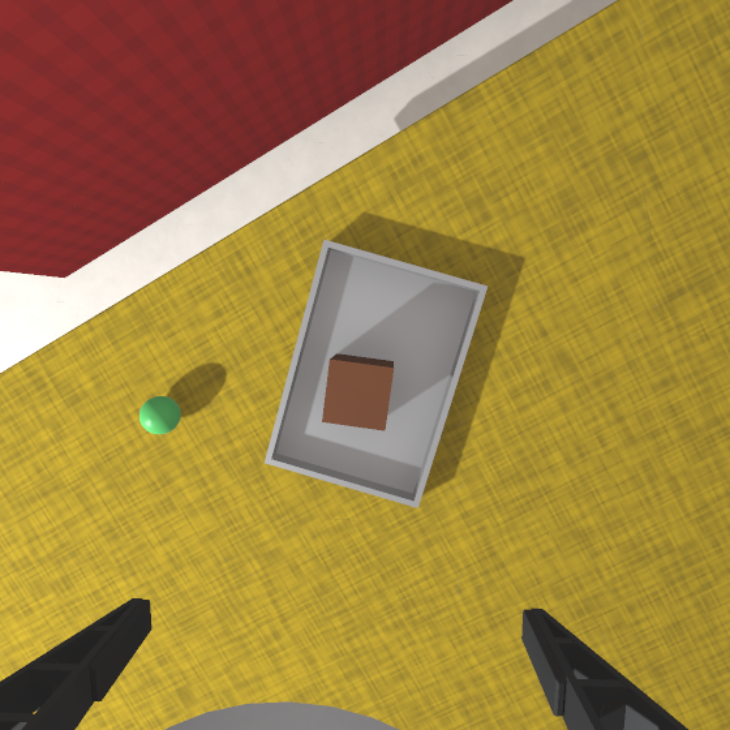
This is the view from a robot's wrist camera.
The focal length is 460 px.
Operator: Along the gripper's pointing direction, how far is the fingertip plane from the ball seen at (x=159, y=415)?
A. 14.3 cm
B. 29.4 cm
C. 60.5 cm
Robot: B.
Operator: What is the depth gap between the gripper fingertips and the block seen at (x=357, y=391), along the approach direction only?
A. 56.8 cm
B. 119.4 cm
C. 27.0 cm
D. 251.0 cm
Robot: C.
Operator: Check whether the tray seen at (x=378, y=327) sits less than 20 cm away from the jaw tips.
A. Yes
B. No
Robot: B.
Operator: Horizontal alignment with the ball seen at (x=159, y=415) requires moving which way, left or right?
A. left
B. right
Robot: A.
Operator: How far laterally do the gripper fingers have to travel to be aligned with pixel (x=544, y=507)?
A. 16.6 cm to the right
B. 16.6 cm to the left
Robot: A.
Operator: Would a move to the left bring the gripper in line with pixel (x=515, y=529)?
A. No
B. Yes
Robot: A.
